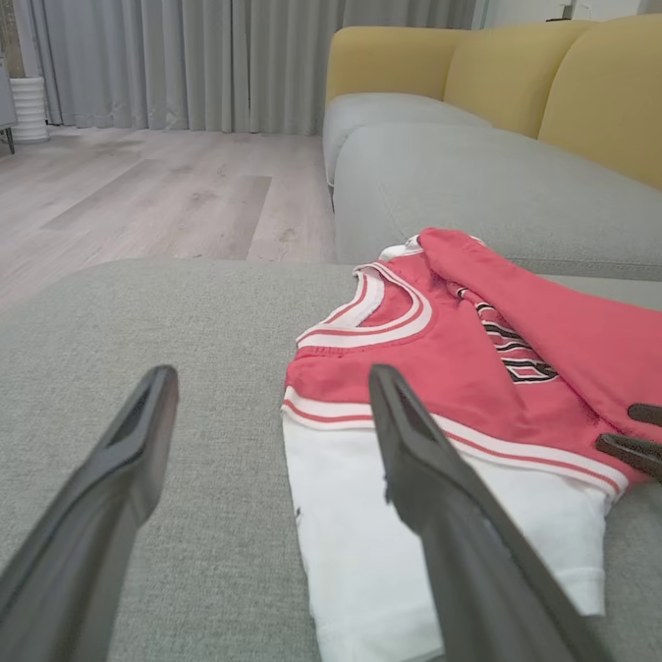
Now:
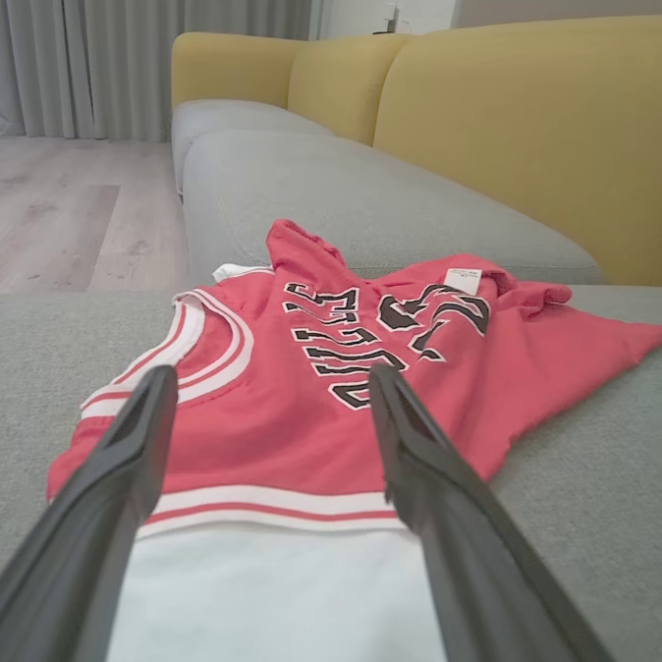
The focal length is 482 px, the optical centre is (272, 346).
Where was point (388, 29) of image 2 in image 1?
[563, 16]
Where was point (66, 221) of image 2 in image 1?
[224, 208]
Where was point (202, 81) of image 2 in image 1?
[358, 74]
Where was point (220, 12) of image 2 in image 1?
[380, 5]
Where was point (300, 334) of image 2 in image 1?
[476, 307]
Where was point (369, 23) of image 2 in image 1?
[542, 9]
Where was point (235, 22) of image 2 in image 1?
[395, 14]
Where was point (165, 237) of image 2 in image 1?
[313, 226]
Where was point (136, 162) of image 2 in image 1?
[286, 155]
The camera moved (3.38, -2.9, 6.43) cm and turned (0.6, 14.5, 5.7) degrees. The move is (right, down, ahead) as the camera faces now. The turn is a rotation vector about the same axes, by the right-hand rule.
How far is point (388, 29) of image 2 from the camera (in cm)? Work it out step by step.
Same point in image 1: (563, 16)
Lens distortion: too large to triangulate
Depth ~ 205.2 cm
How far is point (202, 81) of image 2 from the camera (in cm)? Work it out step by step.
Same point in image 1: (358, 74)
Lens distortion: small
Corrected for the turn = (358, 74) rotated by (-0.6, -14.5, -5.7) degrees = (208, 81)
Parallax in x = 208 - 202 = 6 px, too small to triangulate
Depth ~ 247.4 cm
